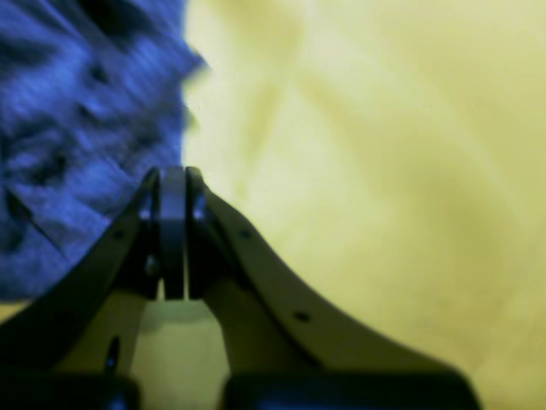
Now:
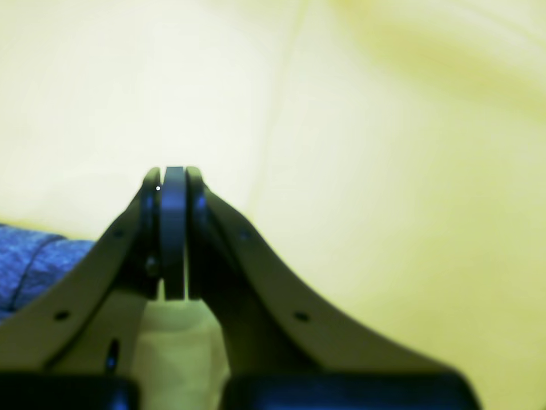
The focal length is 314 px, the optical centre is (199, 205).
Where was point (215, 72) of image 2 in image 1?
out of view
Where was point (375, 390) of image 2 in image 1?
on the gripper
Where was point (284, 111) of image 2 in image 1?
out of view
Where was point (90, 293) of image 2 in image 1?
on the gripper
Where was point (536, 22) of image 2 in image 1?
out of view
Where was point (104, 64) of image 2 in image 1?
out of view
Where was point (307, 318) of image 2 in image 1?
on the gripper
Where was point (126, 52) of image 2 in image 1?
out of view
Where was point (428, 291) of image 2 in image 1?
out of view
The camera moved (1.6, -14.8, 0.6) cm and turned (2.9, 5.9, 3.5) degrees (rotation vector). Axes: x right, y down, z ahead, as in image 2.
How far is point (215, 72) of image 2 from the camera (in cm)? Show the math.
Match in image 1: out of view, so can't triangulate
Depth by eye ≈ 13.9 cm
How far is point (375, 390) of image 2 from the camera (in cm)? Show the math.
Match in image 1: it moves with the camera, so can't triangulate
Depth by eye ≈ 3.8 cm
